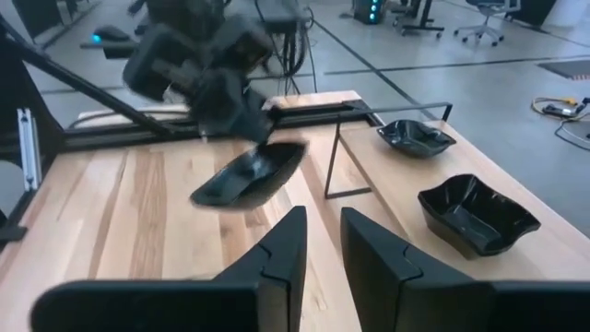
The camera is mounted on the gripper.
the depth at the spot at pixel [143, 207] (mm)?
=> 525
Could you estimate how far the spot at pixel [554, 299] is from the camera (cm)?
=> 3.6
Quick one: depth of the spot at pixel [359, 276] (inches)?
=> 3.4
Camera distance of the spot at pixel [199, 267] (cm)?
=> 44.4
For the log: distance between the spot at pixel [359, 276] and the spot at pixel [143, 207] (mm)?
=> 525
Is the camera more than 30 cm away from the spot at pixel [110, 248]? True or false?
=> true
